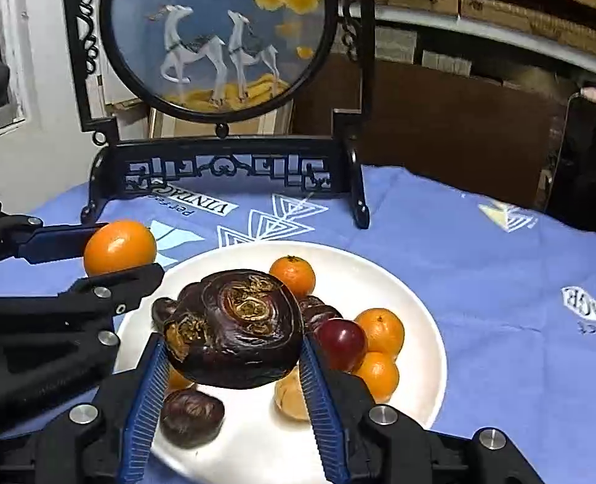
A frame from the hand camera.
the surface at (427, 222) depth beyond the surface at (404, 444) (centimeters): 43.8
depth reading for the surface at (423, 79) (centimeters): 102.6
the dark brown wrinkled fruit at (235, 329) distance from lens (centimeters): 11.0
